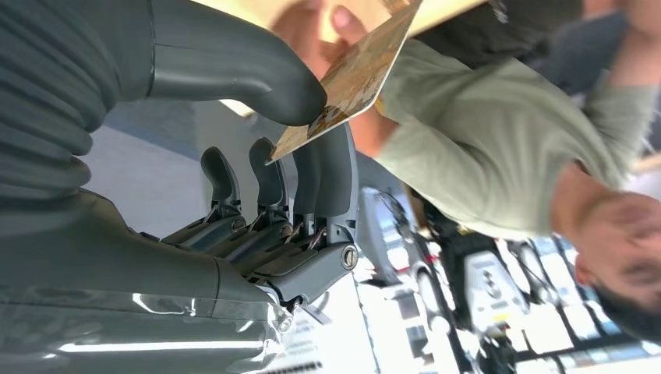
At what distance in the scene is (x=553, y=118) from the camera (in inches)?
23.37

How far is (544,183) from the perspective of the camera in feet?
1.952

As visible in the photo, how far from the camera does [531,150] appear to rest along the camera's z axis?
59.2 centimetres

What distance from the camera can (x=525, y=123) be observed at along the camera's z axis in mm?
598

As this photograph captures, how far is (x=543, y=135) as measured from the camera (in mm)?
591

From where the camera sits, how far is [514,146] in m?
0.596

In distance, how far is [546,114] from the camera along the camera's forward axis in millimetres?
596

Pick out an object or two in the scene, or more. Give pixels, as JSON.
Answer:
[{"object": "card", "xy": [359, 70]}]
